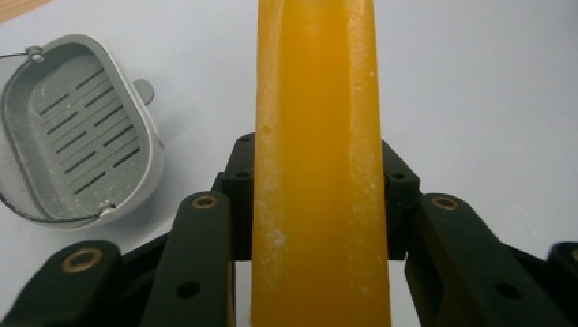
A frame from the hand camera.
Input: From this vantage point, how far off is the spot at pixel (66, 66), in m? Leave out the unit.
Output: 0.204
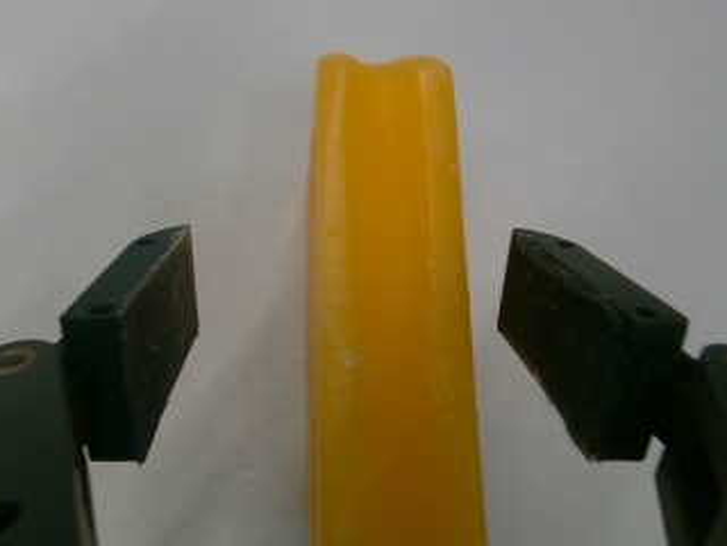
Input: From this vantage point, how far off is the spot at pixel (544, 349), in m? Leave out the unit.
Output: 0.096
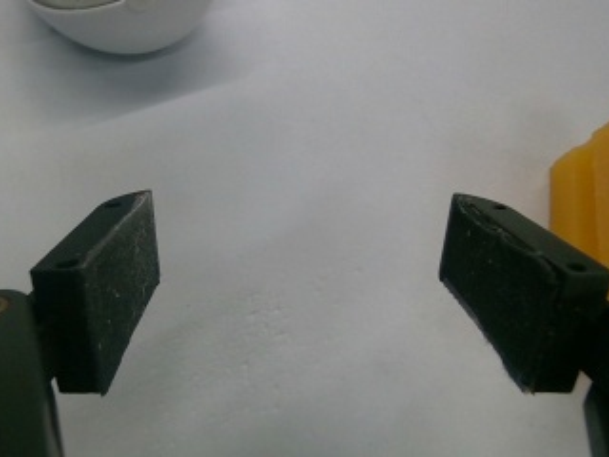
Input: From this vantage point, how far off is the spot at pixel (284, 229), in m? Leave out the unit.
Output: 0.168
